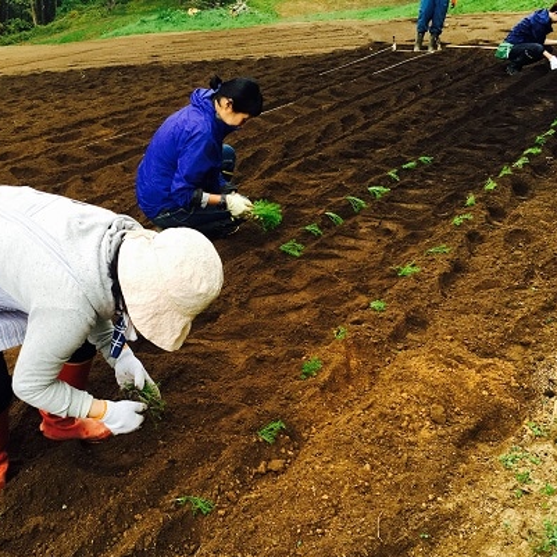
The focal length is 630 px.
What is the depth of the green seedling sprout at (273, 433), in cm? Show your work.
Endpoints: (280, 420), (262, 441)
Real span ≈ 14.1 cm
Span in pixels = sqrt((280 - 262)^2 + (441 - 420)^2) = 28 px
Distance = focal length * real span / span in pixels = 630 * 14.1 / 28 = 317.2 cm
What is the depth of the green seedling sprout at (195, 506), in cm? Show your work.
Endpoints: (175, 500), (214, 509)
Real span ≈ 18.0 cm
Span in pixels = sqrt((214 - 175)^2 + (509 - 500)^2) = 40 px
Distance = focal length * real span / span in pixels = 630 * 18.0 / 40 = 283.5 cm
